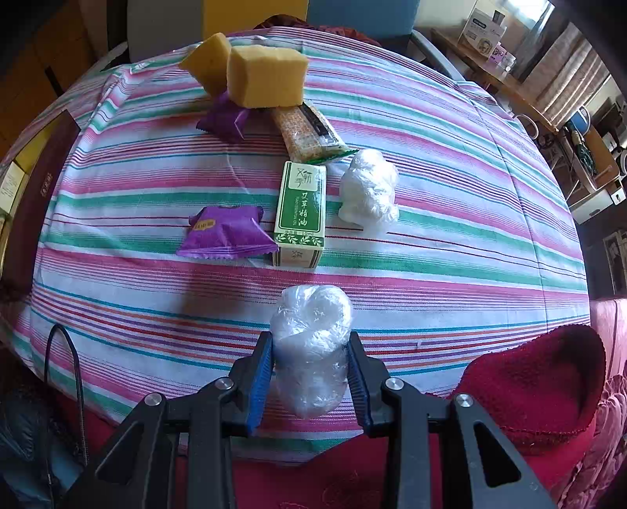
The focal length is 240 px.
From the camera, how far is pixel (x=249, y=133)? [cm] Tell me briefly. Pixel (x=249, y=133) has a depth from the camera of 20.7 cm.
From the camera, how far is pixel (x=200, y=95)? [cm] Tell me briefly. Pixel (x=200, y=95) has a depth from the camera of 22.2 cm.
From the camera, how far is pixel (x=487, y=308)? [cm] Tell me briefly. Pixel (x=487, y=308) has a depth from the camera of 17.6 cm.
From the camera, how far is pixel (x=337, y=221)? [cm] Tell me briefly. Pixel (x=337, y=221) has a depth from the camera of 18.4 cm.
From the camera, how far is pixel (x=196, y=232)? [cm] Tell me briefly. Pixel (x=196, y=232) has a depth from the camera of 12.6 cm.
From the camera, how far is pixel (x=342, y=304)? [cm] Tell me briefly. Pixel (x=342, y=304) has a depth from the camera of 11.0 cm.
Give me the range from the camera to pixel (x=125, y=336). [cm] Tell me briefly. The estimated depth of pixel (x=125, y=336) from the camera is 13.7 cm.
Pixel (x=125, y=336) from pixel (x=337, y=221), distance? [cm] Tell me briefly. From pixel (x=125, y=336) to pixel (x=337, y=221) it is 18.8 cm.
